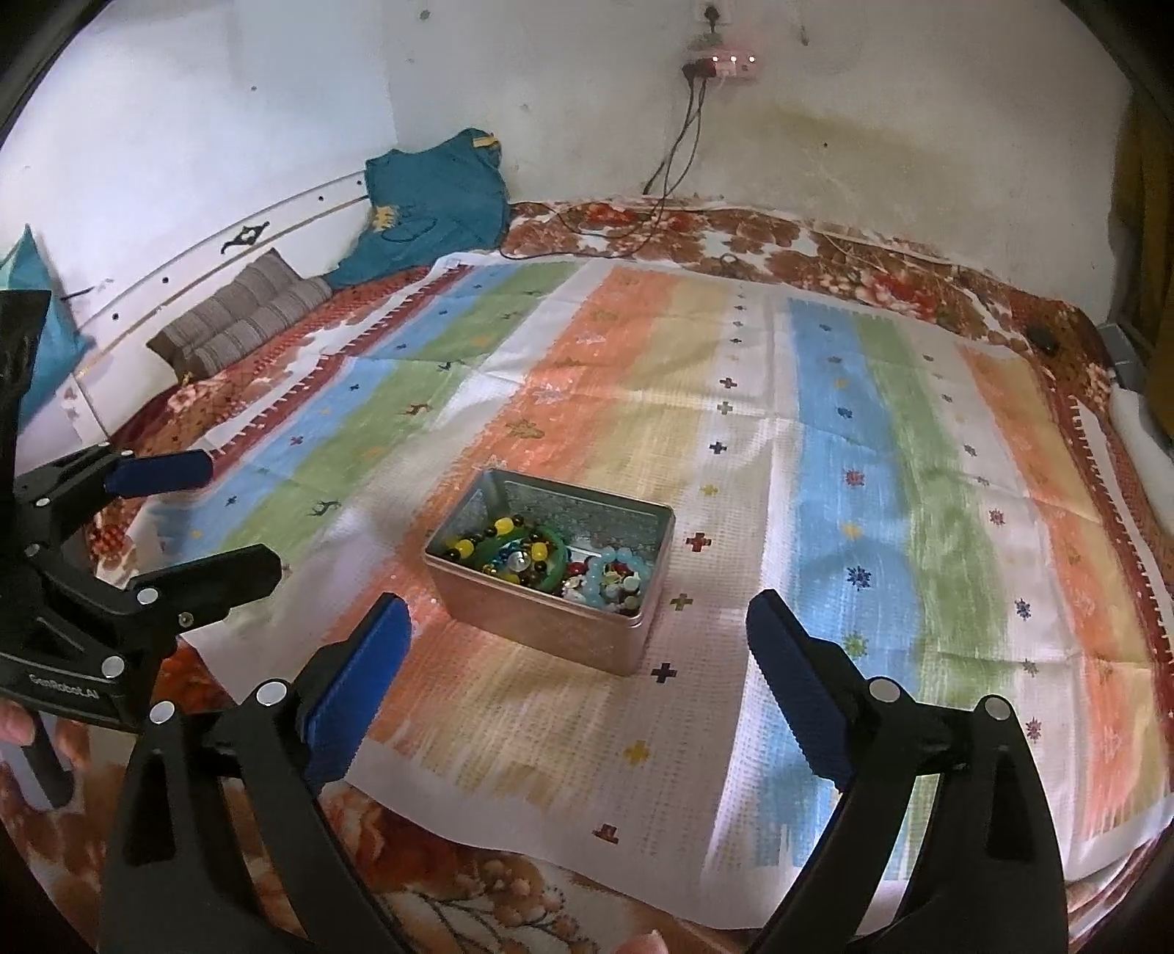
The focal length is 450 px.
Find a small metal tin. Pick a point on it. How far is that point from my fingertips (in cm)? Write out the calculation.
Where the fingertips would meet: at (589, 604), depth ≈ 12.9 cm
Small metal tin: at (593, 521), depth ≈ 31.9 cm
Forward = object depth − fingertip depth = 31.9 − 12.9 = 19.0 cm
Right of the fingertips ≈ 0.4 cm
Down from the fingertips ≈ -0.7 cm
Straight-line distance = √(forward² + right² + down²) = √(19.0² + 0.4² + (-0.7)²) = 19.0 cm
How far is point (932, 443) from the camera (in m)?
0.408
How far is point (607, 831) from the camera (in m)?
0.178
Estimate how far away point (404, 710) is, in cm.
23.6
